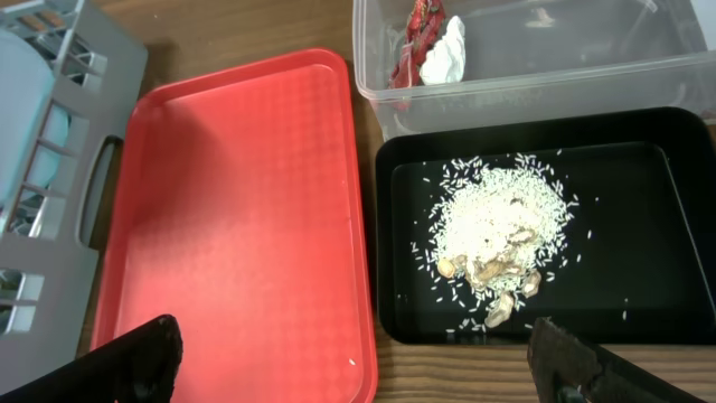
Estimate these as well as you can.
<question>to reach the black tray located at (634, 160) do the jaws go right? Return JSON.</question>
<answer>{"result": true}</answer>
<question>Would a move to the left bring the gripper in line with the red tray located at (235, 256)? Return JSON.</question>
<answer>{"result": true}</answer>
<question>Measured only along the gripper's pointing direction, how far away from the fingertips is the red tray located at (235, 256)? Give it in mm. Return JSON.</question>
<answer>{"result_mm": 254}</answer>
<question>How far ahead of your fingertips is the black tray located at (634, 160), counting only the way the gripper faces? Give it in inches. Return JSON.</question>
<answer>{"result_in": 9.6}</answer>
